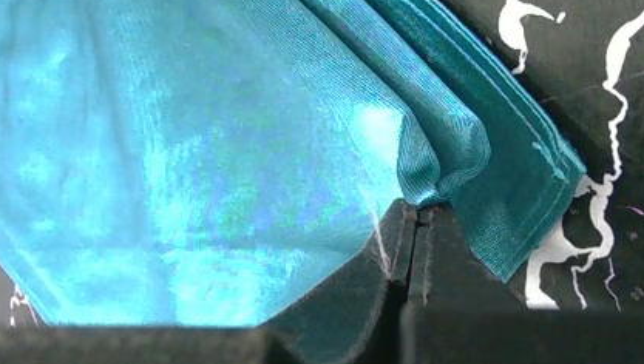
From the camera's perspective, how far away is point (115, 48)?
245 mm

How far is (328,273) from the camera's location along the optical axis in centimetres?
20.8

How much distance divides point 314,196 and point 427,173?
0.158ft

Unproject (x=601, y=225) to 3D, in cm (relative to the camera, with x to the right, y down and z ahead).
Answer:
(6.4, 1.0, 14.5)

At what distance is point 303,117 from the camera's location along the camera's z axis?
0.192 meters

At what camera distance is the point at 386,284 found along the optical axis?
95 millimetres

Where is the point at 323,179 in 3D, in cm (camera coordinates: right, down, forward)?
(0.1, -0.1, 19.4)

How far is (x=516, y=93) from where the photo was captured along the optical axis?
0.481 ft

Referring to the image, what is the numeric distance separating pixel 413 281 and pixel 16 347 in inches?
2.61

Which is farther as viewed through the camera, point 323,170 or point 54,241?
point 54,241

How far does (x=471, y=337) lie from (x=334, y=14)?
5.87 inches

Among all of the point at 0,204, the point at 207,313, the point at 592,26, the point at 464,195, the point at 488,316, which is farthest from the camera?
the point at 0,204

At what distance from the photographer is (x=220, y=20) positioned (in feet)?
0.667

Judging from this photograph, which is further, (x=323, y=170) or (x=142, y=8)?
(x=142, y=8)

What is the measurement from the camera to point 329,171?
0.192 meters

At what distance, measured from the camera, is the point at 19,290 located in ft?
1.243

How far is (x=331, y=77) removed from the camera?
0.583ft

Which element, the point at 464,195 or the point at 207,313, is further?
the point at 207,313

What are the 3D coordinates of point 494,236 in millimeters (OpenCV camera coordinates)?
(42, 13, 159)

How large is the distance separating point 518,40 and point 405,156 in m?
0.038

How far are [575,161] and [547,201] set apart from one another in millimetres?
12

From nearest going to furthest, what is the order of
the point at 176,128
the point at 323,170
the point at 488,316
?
1. the point at 488,316
2. the point at 323,170
3. the point at 176,128
